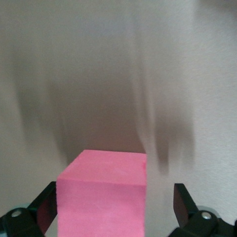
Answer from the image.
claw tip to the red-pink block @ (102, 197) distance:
0.045 metres
